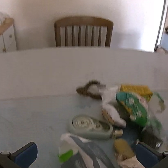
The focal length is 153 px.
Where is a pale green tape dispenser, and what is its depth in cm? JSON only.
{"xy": [88, 127], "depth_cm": 27.4}
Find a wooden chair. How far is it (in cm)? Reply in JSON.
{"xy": [83, 22], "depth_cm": 103.7}
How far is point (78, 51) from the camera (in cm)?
55.2
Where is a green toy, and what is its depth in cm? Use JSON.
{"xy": [131, 107], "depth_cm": 28.6}
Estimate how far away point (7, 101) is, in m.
0.333
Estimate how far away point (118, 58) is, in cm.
53.0
